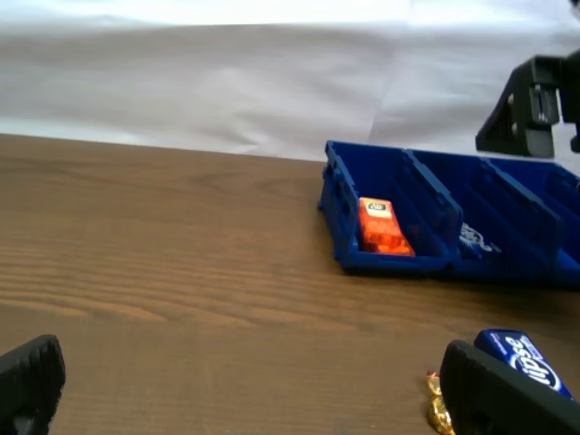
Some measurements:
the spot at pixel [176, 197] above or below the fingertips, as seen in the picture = above
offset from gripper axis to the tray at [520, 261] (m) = 0.26 right, then 0.14 down
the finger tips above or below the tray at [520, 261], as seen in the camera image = below
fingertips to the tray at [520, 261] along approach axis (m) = 0.28
